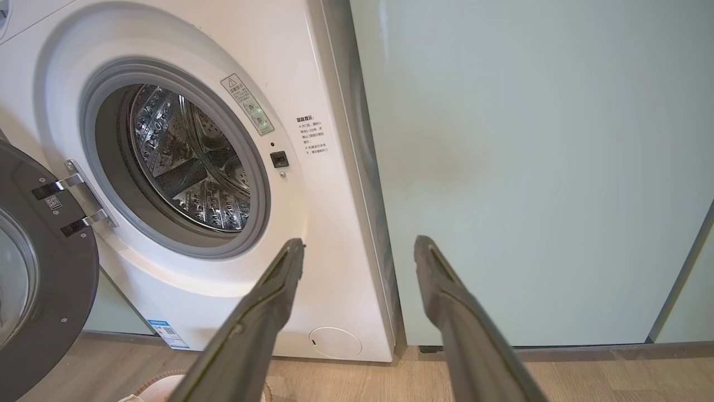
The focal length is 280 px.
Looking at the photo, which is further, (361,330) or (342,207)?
(361,330)

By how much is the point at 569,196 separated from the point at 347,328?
423mm

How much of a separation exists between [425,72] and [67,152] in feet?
1.954

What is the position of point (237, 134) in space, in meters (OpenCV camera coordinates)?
(-0.161, -0.092, 0.374)

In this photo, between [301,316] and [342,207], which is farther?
[301,316]

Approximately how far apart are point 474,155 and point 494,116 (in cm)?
4.8

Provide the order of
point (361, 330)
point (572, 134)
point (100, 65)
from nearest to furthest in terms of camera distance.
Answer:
point (572, 134), point (100, 65), point (361, 330)

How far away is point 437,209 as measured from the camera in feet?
1.217

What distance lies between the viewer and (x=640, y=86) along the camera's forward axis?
26.9 cm

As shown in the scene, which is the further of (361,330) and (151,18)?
(361,330)

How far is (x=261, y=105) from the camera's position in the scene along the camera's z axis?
347 mm

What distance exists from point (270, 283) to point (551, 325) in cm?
54.6

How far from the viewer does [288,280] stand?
8.2 centimetres

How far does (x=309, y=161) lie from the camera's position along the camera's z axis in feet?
1.169

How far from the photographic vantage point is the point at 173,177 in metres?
0.580

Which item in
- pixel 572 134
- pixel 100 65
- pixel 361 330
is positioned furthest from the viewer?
pixel 361 330

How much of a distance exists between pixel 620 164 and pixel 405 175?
0.819 feet

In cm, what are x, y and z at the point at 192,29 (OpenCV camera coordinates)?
(-18.7, -19.7, 30.7)

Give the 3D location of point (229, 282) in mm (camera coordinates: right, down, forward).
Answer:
(-249, 161, 541)

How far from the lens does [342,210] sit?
38.8cm

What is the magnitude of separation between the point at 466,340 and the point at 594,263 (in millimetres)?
447

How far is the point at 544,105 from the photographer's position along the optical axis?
0.959 ft

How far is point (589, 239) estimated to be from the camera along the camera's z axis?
36.2 cm
